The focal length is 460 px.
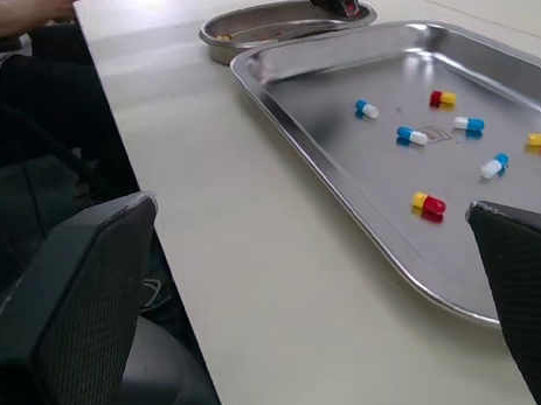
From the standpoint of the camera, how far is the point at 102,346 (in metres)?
0.073

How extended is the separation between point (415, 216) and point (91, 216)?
189 millimetres

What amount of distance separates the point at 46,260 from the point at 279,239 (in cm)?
16.9

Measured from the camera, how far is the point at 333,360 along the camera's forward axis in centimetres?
17.8

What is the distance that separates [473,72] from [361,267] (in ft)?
0.815

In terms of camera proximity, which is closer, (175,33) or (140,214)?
(140,214)

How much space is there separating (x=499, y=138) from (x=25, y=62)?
1001 mm

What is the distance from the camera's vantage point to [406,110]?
1.084 feet

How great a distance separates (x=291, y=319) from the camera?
7.66 inches

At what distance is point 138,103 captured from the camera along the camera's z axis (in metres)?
0.370

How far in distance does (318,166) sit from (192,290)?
8.9 centimetres

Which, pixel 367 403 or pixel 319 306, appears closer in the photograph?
pixel 367 403

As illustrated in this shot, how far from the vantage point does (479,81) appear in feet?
1.190

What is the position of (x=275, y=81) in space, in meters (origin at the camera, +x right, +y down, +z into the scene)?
(0.003, -0.101, 0.373)

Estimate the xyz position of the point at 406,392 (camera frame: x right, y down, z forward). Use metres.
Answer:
(0.049, 0.069, 0.166)

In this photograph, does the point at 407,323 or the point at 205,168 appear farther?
the point at 205,168

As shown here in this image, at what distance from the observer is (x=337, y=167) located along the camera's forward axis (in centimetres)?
24.1

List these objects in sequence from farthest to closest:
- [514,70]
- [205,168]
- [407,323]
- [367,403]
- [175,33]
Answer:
[175,33], [514,70], [205,168], [407,323], [367,403]

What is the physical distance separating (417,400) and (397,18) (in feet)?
1.457

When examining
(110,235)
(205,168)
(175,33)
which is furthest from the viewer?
(175,33)

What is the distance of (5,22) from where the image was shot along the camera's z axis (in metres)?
0.874

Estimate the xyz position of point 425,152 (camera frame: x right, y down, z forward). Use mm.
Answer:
(99, -32, 287)

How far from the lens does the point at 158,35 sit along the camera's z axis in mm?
506
